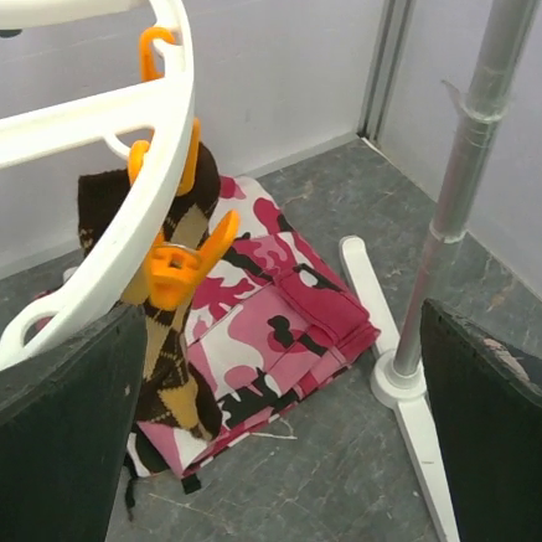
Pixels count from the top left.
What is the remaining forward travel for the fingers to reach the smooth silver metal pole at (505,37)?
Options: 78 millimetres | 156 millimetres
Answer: 156 millimetres
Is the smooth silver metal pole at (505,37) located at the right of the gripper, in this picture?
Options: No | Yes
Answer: Yes
